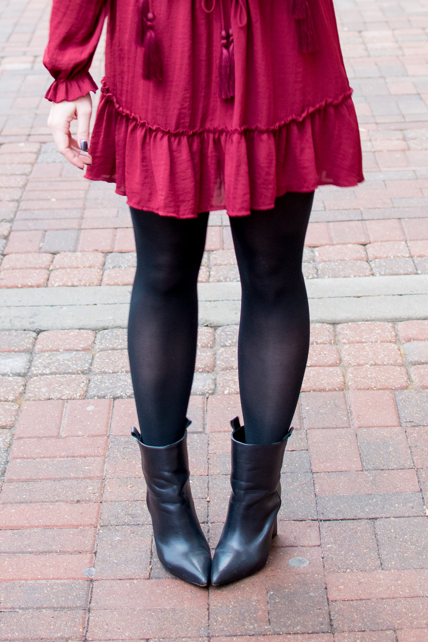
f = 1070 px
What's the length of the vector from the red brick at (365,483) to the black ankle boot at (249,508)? 0.34 m
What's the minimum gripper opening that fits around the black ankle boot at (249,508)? 0.09 m
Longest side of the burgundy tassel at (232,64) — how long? 0.11 m
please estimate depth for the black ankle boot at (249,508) 1.99 m
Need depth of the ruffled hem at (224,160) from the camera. 1.76 m
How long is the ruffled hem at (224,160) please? 0.45 m
